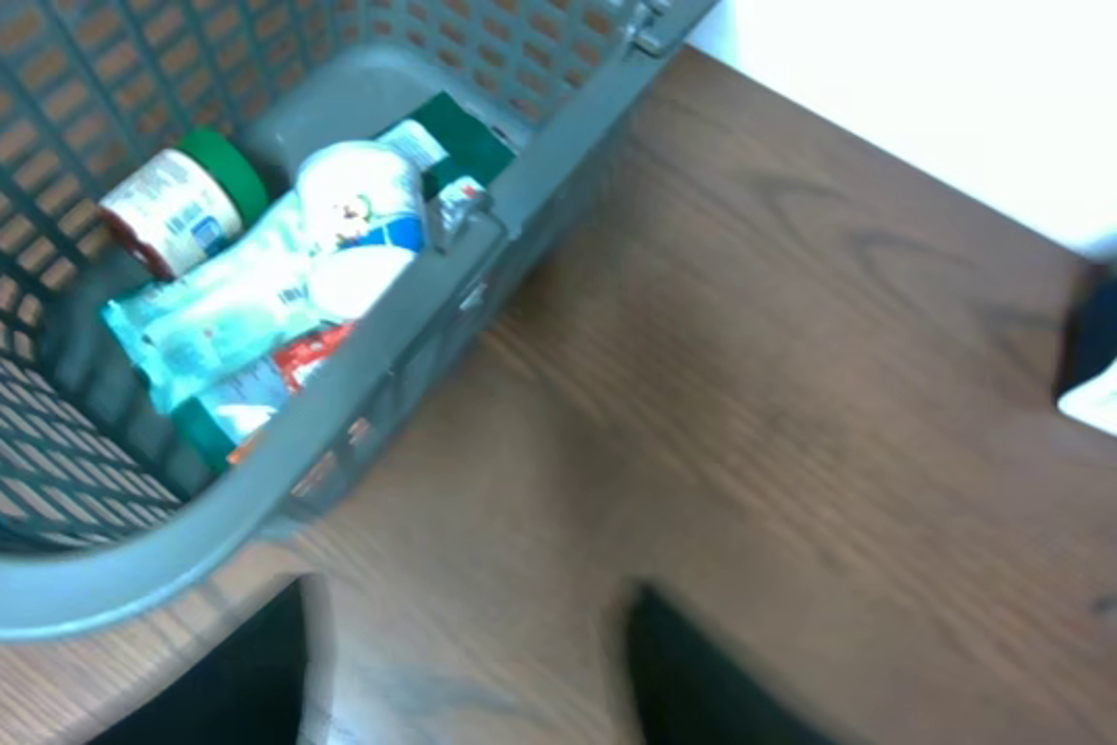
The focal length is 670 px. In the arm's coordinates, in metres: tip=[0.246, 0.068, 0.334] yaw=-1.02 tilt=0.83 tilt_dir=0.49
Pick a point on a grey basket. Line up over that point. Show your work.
Grey basket: at (11, 505)
Where the gripper would land: (416, 629)
Gap right in the picture ~ -0.130 m
Gap up in the picture ~ 0.032 m
Picture right, in the arm's axes = (cos(yaw), sin(yaw)) = (cos(-1.02), sin(-1.02)) = (0.523, -0.852)
Picture up, in the arm's axes = (-sin(yaw), cos(yaw)) = (0.852, 0.523)
Move = gap right * picture right + gap up * picture up = -0.130 * (0.523, -0.852) + 0.032 * (0.852, 0.523) = (-0.041, 0.127) m
Goal = tip + move = (0.246, 0.068) + (-0.041, 0.127) = (0.205, 0.195) m
Distance to move = sqrt((-0.041)**2 + 0.127**2) = 0.133 m
Lined up to begin with (within 0.02 m)? 0.133 >= 0.02, so no
